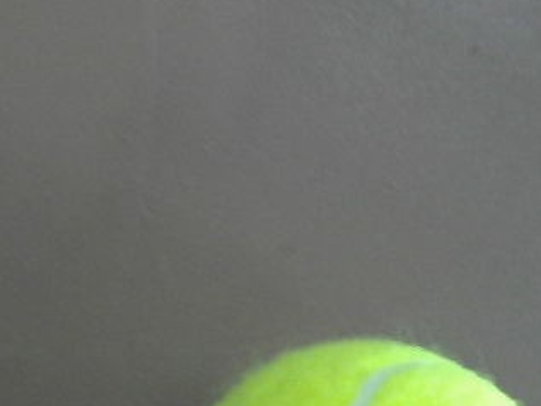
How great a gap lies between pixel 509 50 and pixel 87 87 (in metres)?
0.121

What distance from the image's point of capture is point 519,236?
22.8cm

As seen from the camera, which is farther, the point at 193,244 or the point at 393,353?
the point at 193,244

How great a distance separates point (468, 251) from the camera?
22.7 cm

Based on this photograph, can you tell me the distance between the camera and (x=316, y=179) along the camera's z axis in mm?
223

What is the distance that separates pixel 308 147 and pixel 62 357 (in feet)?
0.291

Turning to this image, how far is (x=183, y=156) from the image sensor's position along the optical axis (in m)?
0.221

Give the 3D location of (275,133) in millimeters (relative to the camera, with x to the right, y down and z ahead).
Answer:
(1, -20, 222)

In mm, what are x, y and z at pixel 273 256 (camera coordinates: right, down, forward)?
(1, 15, 223)

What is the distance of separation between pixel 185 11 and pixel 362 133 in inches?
2.41

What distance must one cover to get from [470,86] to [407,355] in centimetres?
9.3

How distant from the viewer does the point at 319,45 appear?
0.730ft

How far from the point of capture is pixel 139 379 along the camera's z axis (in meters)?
0.222

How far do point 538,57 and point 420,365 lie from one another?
0.359ft

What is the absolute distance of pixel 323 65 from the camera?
0.223 meters

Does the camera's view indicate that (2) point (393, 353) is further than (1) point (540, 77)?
No

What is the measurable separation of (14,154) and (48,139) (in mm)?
10

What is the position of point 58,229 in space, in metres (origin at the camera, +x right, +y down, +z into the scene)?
(-0.058, 0.007, 0.219)

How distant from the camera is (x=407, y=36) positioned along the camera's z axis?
224 mm

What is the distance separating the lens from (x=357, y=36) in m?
0.223
